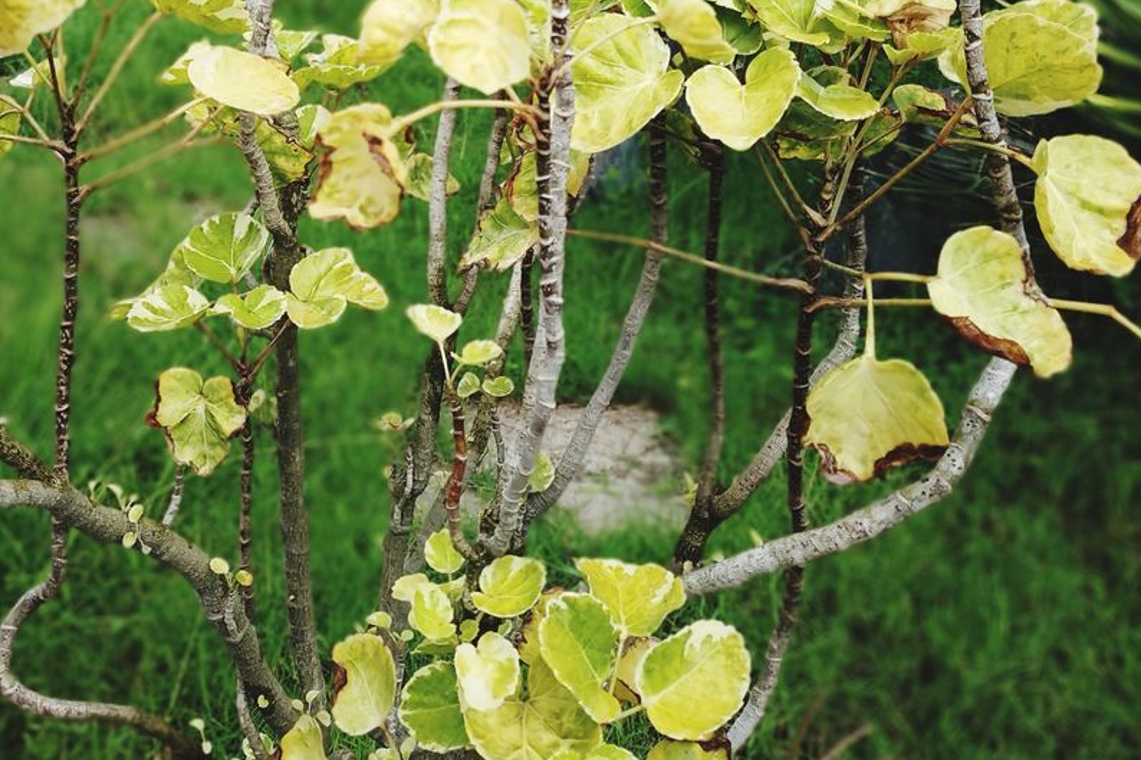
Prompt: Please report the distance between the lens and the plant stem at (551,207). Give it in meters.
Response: 0.878 metres

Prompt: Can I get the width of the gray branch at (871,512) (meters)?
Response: 0.019 metres

